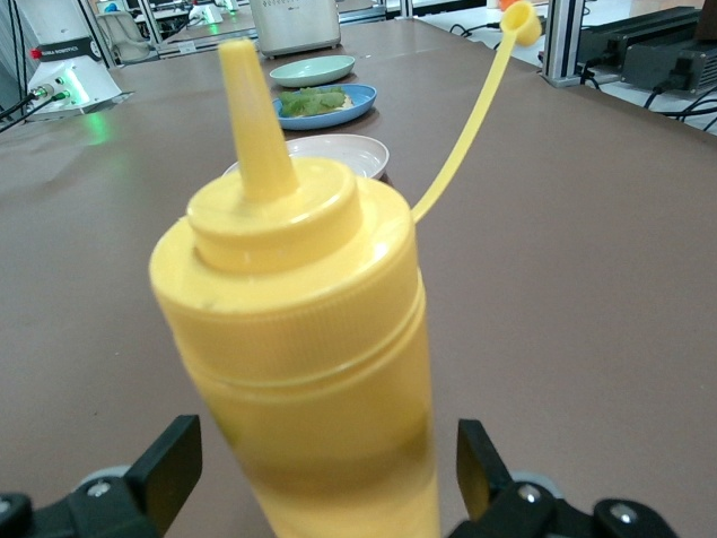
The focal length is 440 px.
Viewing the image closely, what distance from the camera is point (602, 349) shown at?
26.2 centimetres

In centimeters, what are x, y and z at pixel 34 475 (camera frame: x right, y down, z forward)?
(-18.5, 11.8, 24.9)

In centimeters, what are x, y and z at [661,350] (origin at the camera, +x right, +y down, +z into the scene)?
(17.9, 4.9, 25.5)

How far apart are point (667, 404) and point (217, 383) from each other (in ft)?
0.79

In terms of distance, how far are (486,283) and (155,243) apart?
0.34 m

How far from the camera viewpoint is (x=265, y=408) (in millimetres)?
92

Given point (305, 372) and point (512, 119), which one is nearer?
point (305, 372)

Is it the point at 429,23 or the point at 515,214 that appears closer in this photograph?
the point at 515,214

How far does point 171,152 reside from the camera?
2.336ft

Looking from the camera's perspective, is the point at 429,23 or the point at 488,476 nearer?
the point at 488,476

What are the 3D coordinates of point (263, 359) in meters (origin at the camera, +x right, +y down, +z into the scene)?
(-0.018, 0.018, 0.084)

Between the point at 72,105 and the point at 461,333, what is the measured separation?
1.19 metres

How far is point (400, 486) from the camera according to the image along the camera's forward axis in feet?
0.40

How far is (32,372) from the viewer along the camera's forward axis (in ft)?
1.05

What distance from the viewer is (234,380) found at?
0.09 metres

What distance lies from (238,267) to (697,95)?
729mm

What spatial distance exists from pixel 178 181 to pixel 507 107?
1.601ft

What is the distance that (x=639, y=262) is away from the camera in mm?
323

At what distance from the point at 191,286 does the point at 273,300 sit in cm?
1.8

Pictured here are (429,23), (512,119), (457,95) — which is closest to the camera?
(512,119)

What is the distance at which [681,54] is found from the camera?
596 mm

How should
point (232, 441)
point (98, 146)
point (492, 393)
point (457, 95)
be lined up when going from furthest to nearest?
point (98, 146)
point (457, 95)
point (492, 393)
point (232, 441)

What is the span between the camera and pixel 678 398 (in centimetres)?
22.8
